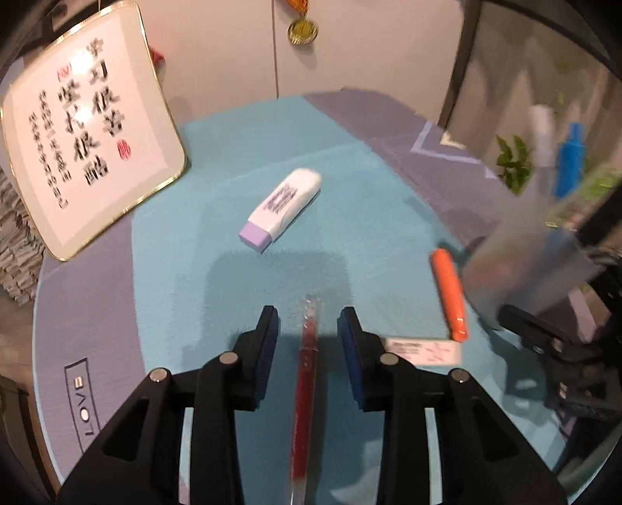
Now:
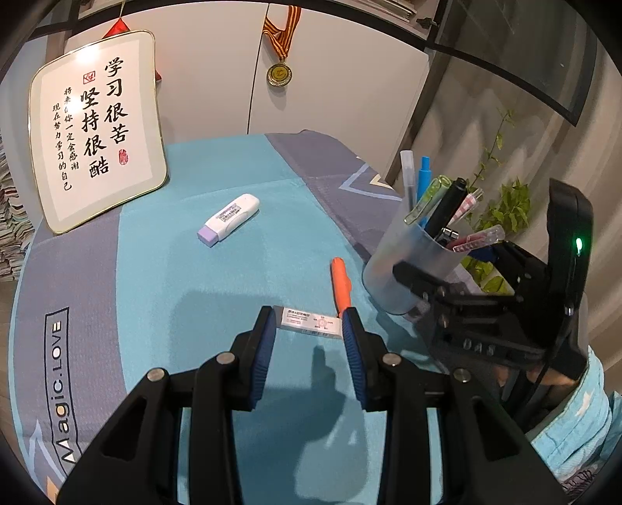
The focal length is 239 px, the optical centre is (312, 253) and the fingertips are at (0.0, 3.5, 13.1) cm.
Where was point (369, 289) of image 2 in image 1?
[474, 301]
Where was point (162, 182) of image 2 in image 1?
[182, 169]
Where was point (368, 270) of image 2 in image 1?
[472, 268]
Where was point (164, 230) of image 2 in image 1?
[192, 235]
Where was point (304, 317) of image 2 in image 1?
[415, 350]
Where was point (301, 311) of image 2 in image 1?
[410, 341]
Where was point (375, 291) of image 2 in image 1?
[480, 303]
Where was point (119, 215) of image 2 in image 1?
[132, 222]
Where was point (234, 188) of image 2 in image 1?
[279, 163]
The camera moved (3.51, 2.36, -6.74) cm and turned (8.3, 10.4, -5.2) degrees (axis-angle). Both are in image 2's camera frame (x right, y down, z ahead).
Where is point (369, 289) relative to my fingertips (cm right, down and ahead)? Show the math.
In image 1: (474, 301)
Lens distortion: too large to triangulate
Depth by eye ≈ 21.7 cm
Right of the camera ≈ 5.4 cm
Down from the camera ≈ 3.4 cm
Offset = (right, down, depth) - fingertips = (5.4, 3.4, 21.7) - (0.0, 3.5, 13.1) = (5.4, -0.1, 8.6) cm
Between the fingers? no
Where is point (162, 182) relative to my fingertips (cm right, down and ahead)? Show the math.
In image 1: (182, 169)
Lens distortion: too large to triangulate
Depth by eye ≈ 25.8 cm
Right of the camera ≈ -19.6 cm
Down from the camera ≈ -9.3 cm
Offset = (right, down, depth) - fingertips = (-19.6, -9.3, 25.8) - (0.0, 3.5, 13.1) = (-19.6, -12.8, 12.7) cm
Between the fingers? no
